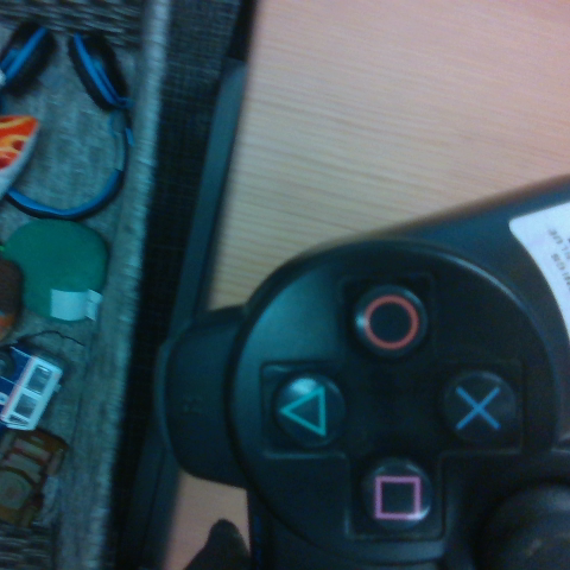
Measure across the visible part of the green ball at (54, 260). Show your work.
Physical span ~ 8.6 cm
Edge pixels: (47, 316), (59, 221)
Apparent span = sqrt((59 - 47)**2 + (316 - 221)**2) = 96 px
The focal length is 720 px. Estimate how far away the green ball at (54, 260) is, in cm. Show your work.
Depth = focal length * physical span / apparent span = 720 * 8.6 / 96 = 64.5 cm
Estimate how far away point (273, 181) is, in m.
0.240
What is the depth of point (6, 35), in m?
0.658
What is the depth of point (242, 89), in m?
0.239
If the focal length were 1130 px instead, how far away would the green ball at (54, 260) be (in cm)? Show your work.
Depth = focal length * physical span / apparent span = 1130 * 8.6 / 96 = 101.2 cm
